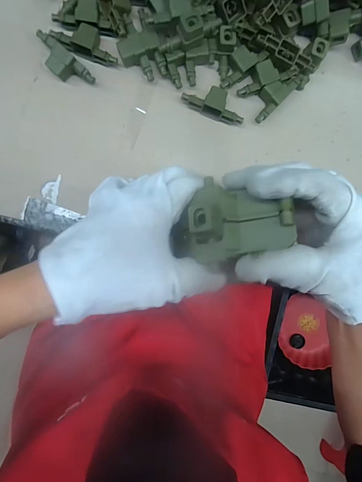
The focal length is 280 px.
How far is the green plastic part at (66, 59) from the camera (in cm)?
28.5
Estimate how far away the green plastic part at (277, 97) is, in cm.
30.4
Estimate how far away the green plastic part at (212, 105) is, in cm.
30.0
